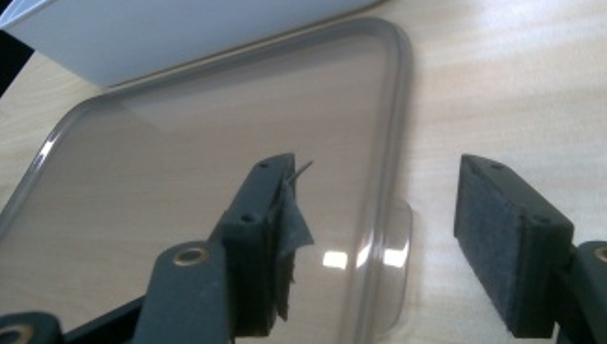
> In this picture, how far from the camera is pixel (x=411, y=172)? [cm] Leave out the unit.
15.4
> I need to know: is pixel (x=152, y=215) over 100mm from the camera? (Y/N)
Y
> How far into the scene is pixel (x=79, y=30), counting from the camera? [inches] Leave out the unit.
11.2
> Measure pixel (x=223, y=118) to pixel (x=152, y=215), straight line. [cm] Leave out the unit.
7.1
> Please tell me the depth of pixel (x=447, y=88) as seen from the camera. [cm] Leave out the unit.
16.0
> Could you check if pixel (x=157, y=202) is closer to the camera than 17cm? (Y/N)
N
